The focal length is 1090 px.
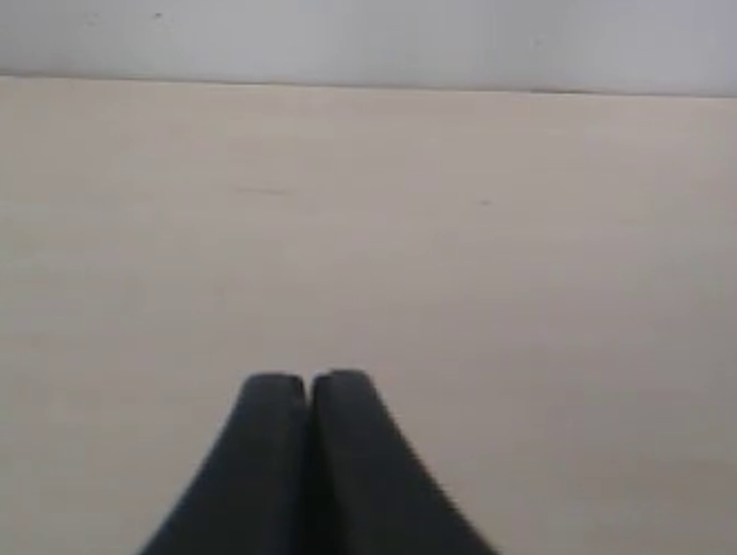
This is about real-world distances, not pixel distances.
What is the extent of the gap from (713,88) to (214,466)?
26.59 inches

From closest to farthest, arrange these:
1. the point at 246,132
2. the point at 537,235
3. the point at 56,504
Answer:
the point at 56,504, the point at 537,235, the point at 246,132

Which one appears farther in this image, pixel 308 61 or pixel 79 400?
pixel 308 61

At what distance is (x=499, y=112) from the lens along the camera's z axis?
2.257 feet

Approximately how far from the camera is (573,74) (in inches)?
27.94

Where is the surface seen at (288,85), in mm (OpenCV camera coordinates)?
(-52, -126, 711)

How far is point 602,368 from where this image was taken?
47.9cm

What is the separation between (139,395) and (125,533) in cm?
7.2

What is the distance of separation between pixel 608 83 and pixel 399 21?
0.142 metres

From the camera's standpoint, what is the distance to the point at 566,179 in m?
0.619

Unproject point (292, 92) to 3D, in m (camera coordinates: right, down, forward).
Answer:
(-0.049, -0.119, 0.701)

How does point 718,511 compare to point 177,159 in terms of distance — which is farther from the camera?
point 177,159

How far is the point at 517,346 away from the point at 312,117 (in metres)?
0.246

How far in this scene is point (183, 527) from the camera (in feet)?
0.288

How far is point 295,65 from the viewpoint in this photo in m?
0.704

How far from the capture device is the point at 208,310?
499 millimetres

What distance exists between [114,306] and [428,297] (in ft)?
0.473

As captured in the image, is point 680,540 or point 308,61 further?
point 308,61

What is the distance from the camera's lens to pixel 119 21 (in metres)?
0.685

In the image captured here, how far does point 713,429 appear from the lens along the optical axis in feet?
1.486

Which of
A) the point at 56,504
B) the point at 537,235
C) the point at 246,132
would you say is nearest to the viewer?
the point at 56,504

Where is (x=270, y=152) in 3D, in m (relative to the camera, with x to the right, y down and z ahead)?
(-0.056, -0.072, 0.629)

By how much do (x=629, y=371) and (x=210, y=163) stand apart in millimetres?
261
